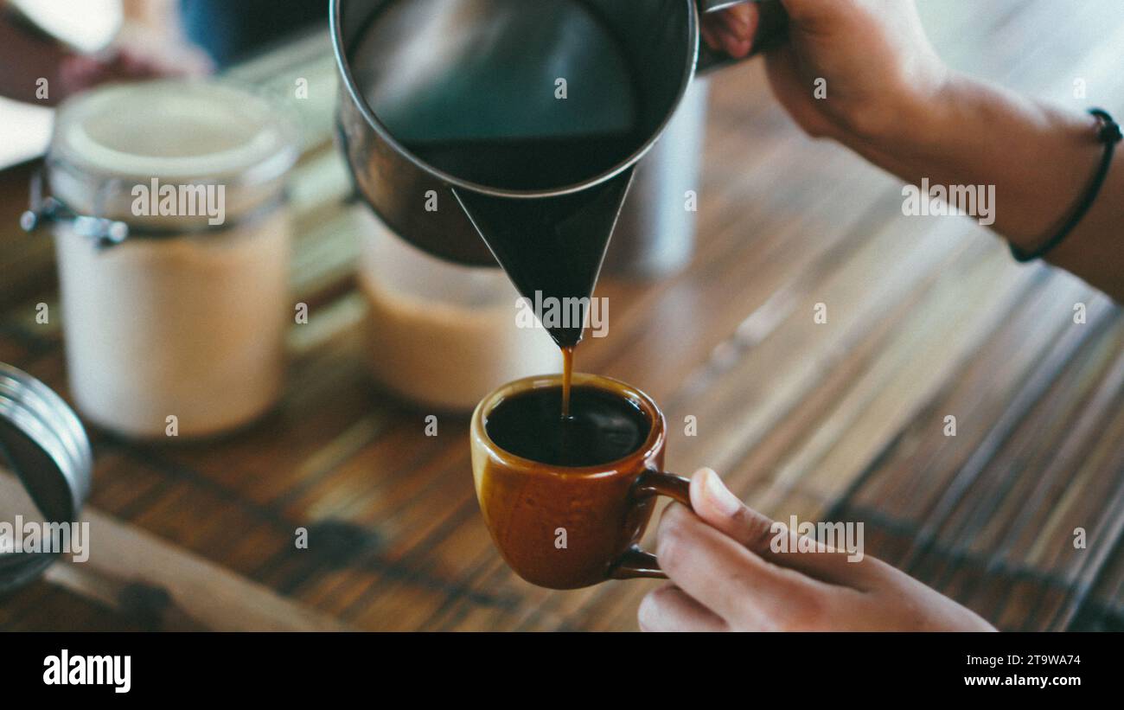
Judging by the image, how wide do you think the brown ceramic cup seen at (571,499) is? [millimeters] Tell me briefly. I'd say 70 mm.
Longest side of the black coffee in cup seen at (572,432) — how long? [millimeters] Tell me briefly. I make the black coffee in cup seen at (572,432) about 56 mm.
Given the brown ceramic cup seen at (571,499) and the jar lid seen at (169,149), return the one closer to the camera. Tell me briefly. The brown ceramic cup, it seems.
Length of the jar lid seen at (169,149) (longest side)? [millimeters] Tell me briefly. Roughly 108 mm at its longest.
